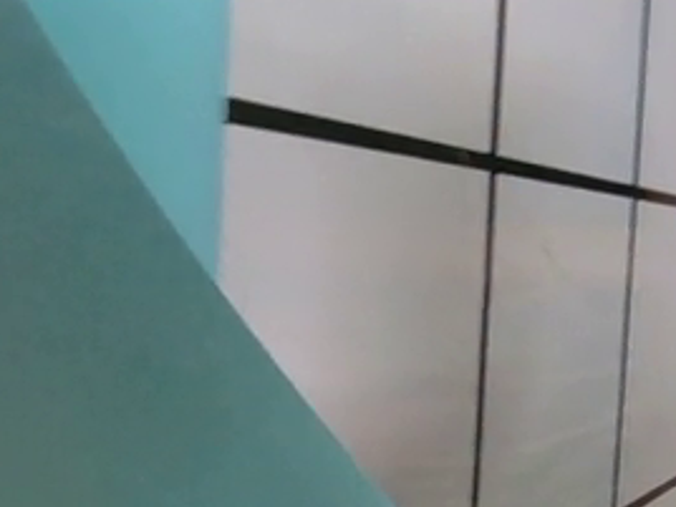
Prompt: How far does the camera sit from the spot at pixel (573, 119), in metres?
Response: about 0.263 metres

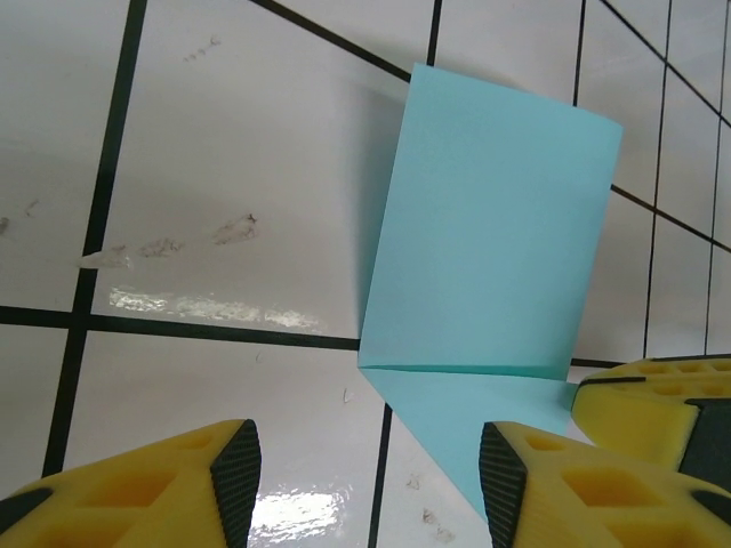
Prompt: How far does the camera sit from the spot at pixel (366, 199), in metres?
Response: about 0.157 metres

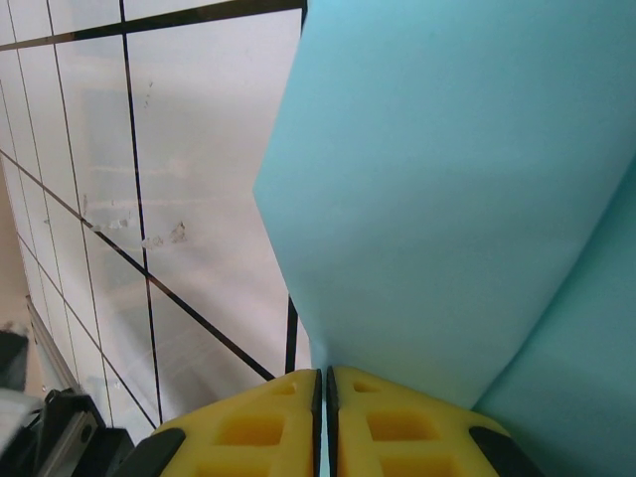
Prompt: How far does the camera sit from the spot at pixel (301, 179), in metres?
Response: about 0.089 metres

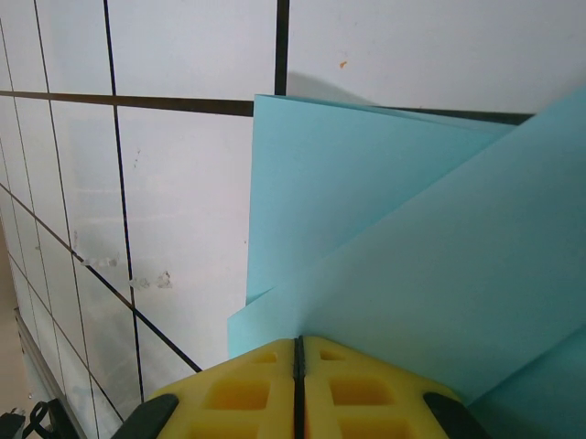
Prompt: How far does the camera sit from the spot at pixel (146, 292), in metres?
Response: about 0.165 metres

